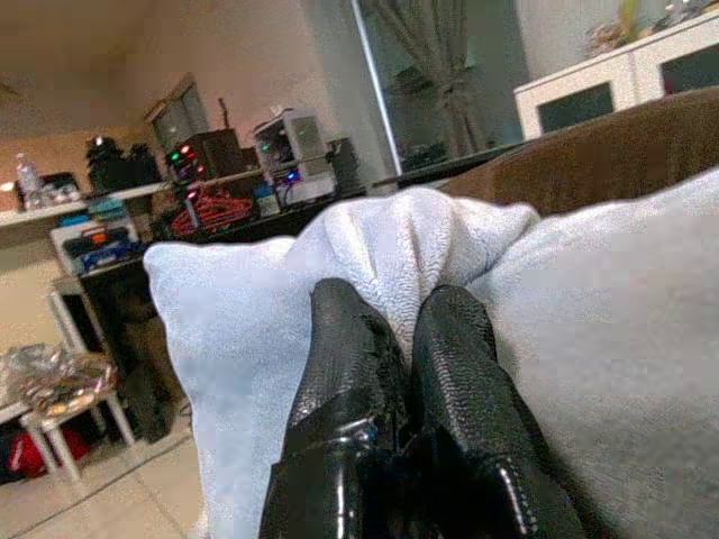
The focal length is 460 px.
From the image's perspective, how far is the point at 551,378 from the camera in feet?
0.248

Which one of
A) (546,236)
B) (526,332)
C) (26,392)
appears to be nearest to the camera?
(526,332)

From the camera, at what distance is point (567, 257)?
0.095 m

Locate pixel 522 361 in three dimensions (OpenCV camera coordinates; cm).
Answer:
(2.9, 1.7, 8.2)

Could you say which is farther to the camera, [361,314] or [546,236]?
[546,236]

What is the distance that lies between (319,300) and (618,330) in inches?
2.06

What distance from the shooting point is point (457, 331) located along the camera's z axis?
0.241 feet

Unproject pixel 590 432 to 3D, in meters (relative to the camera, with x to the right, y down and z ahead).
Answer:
(0.034, 0.025, 0.068)

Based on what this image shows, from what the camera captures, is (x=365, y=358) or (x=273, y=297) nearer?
(x=365, y=358)

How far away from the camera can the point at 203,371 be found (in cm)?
12.5

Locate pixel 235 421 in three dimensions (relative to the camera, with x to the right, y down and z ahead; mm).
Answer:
(-33, 42, 121)

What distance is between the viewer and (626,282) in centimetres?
7.7

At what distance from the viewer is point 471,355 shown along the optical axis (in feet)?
0.223

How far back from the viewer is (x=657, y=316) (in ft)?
0.227

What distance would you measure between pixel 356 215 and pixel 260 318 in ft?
0.118

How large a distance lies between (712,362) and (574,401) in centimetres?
1.9

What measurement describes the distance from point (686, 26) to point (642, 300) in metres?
1.241

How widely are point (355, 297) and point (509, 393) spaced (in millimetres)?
36

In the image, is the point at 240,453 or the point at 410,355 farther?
the point at 240,453

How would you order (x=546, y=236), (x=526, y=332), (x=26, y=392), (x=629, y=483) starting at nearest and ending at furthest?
(x=629, y=483) → (x=526, y=332) → (x=546, y=236) → (x=26, y=392)

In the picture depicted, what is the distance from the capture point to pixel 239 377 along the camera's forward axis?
11.8 centimetres

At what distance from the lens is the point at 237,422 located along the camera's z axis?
0.120m
